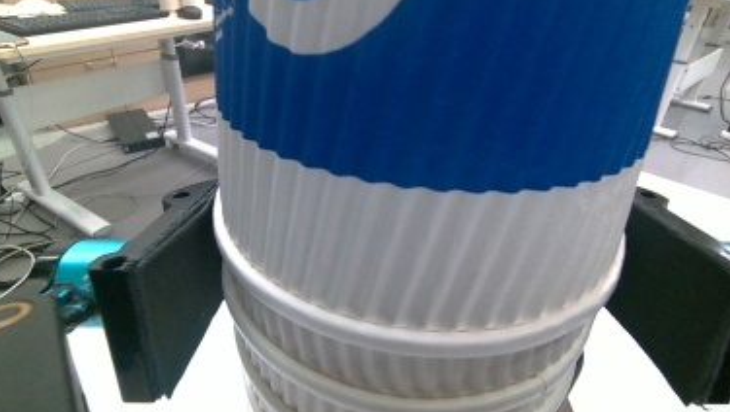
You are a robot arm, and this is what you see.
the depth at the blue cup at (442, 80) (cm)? 4
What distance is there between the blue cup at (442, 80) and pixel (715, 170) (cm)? 260
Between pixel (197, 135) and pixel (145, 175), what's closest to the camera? pixel (145, 175)
